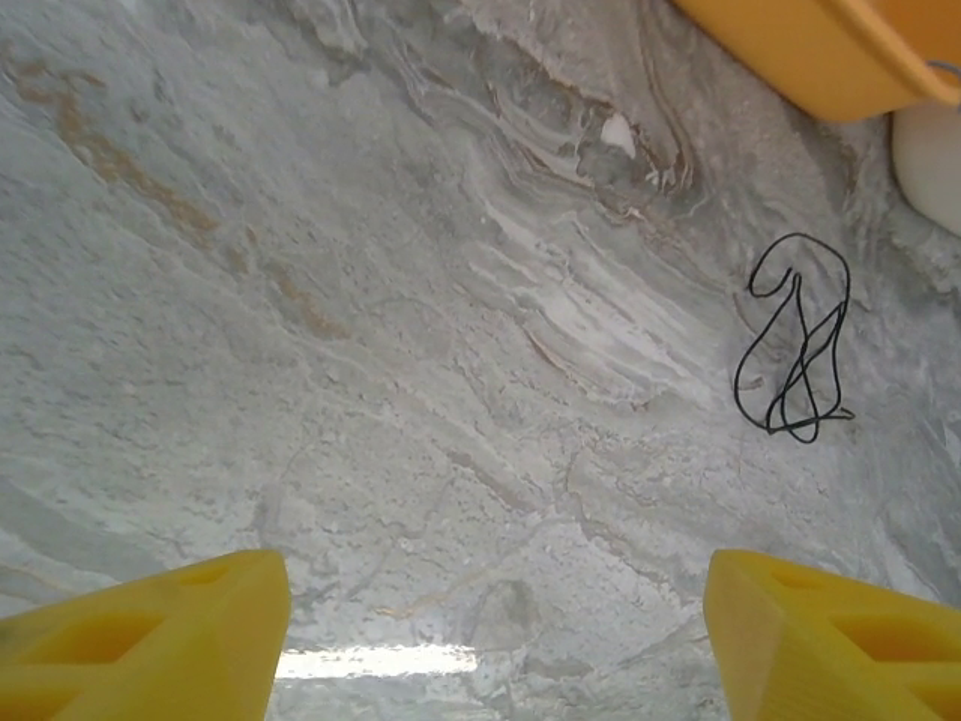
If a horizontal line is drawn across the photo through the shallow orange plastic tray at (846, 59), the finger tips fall below it.
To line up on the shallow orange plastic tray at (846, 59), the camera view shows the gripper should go up.
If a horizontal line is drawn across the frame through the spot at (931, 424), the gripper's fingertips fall below it.
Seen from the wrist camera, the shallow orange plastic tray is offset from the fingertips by 7 inches right.
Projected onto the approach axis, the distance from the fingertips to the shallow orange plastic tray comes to 10 inches.
